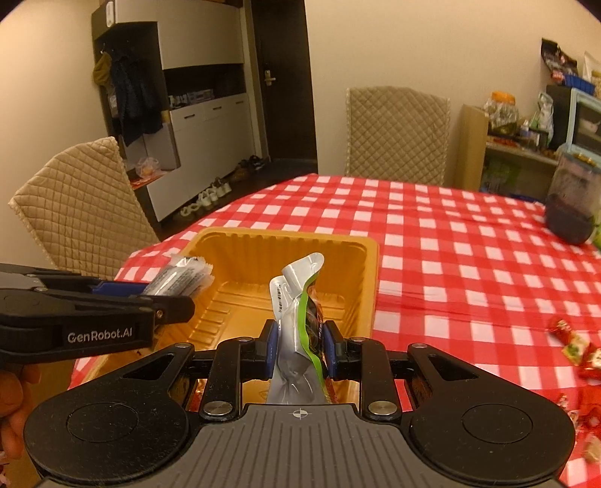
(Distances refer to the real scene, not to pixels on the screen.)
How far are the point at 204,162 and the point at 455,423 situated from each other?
2684mm

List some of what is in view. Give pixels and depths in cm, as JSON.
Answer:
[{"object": "red checked tablecloth", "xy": [450, 243], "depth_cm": 39.0}]

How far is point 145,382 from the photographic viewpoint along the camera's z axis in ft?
0.199

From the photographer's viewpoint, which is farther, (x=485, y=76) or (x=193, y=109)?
(x=193, y=109)

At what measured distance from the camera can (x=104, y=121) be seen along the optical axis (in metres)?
1.609

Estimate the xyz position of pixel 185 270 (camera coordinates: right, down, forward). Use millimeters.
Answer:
(-87, 9, 202)

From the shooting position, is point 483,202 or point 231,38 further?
point 231,38

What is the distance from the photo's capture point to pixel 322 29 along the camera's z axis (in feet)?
3.377

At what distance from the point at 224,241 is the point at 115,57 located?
7.319 feet

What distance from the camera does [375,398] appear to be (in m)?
0.061

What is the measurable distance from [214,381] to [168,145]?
2.369 metres

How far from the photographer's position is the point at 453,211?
0.478m

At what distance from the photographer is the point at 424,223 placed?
1.432ft

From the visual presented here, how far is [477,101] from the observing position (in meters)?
0.964

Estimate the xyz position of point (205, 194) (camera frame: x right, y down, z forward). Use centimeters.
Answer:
(-84.0, -57.8, 235.7)

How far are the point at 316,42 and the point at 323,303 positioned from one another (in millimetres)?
1361

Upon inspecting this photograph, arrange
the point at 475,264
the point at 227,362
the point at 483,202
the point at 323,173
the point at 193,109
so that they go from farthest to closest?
the point at 193,109, the point at 323,173, the point at 483,202, the point at 475,264, the point at 227,362

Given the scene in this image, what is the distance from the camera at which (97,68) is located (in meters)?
1.318
